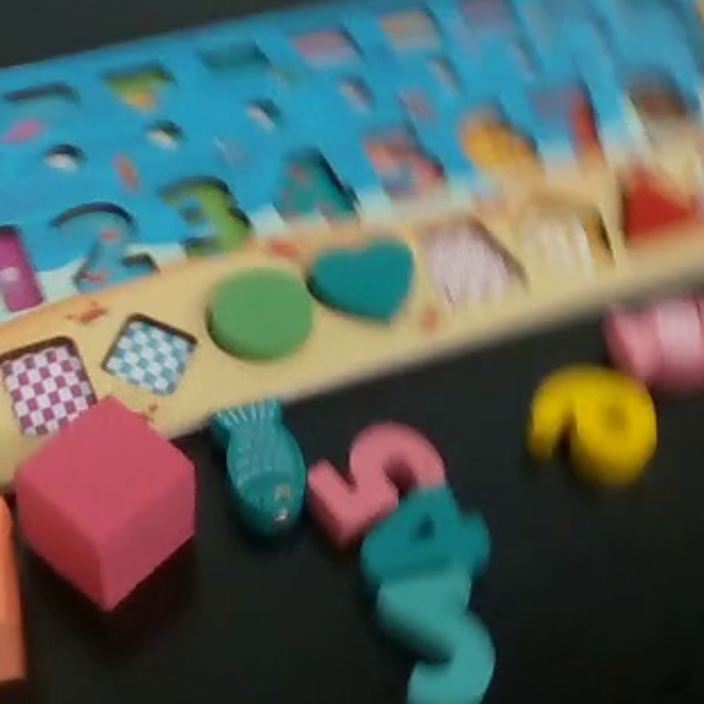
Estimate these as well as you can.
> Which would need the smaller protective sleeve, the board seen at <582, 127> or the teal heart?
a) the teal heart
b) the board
a
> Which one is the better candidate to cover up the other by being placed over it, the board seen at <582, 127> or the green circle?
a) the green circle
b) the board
b
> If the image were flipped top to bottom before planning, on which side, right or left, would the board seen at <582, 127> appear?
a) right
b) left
a
